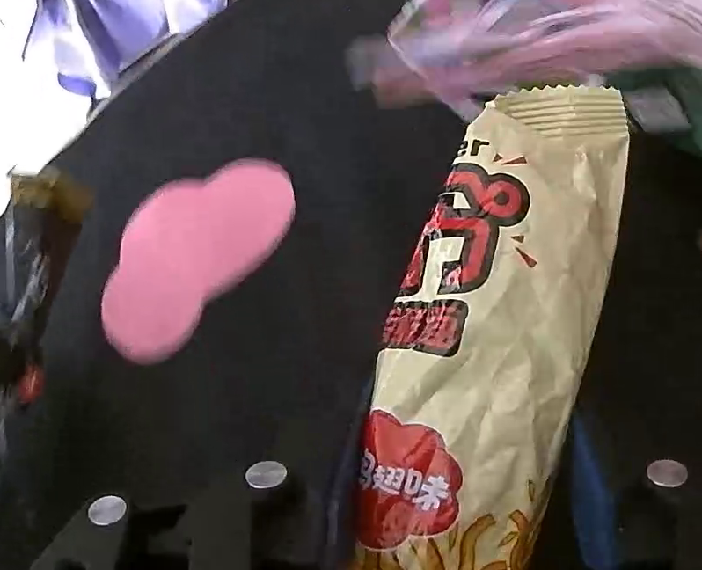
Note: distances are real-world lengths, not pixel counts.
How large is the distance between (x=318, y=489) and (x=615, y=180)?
0.275 ft

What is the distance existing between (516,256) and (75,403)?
0.542 ft

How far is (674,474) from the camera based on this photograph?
0.072 metres

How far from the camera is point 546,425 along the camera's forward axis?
87mm

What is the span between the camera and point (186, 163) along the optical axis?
225 mm

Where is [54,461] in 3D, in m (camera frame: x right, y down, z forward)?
(-0.111, 0.065, 0.171)

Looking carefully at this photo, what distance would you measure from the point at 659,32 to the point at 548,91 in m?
0.044

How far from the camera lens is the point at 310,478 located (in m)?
0.086

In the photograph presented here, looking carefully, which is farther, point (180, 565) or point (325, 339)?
point (325, 339)

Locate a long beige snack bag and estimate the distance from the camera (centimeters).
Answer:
(498, 312), 9.3 centimeters

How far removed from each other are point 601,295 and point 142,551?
0.094 m

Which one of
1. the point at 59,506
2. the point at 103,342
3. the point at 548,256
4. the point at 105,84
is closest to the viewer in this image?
the point at 548,256

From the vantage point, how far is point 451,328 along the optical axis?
0.095m

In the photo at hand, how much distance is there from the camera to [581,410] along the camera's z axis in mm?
92

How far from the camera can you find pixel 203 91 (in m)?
0.249

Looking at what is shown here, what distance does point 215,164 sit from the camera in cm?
21.8

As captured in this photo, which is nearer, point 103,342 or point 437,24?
point 437,24

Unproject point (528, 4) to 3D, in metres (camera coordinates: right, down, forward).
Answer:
(0.054, -0.089, 0.150)
